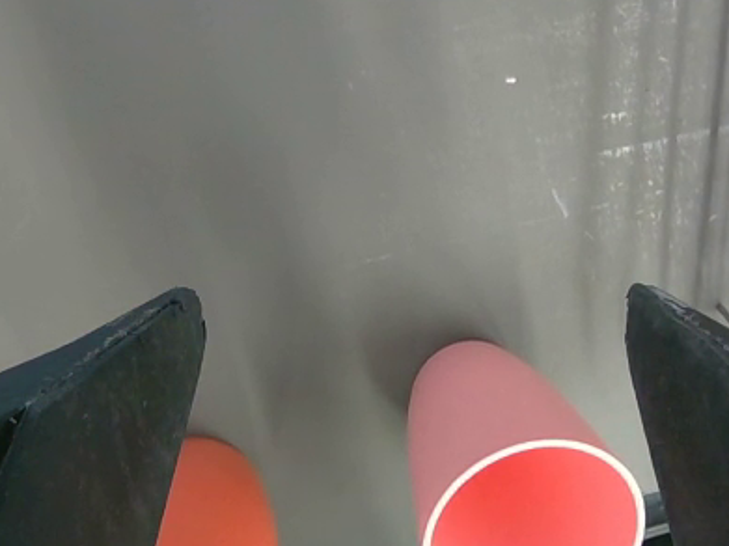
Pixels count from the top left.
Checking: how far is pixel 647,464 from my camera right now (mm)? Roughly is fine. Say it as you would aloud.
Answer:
three hundred seventy-six millimetres
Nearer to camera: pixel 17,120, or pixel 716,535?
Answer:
pixel 716,535
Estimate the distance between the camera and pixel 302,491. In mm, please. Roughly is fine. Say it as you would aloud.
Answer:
three hundred sixty millimetres
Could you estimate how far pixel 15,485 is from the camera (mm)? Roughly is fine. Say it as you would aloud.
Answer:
eighty-six millimetres
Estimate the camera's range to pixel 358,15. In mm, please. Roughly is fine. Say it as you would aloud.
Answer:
two hundred eighty-seven millimetres
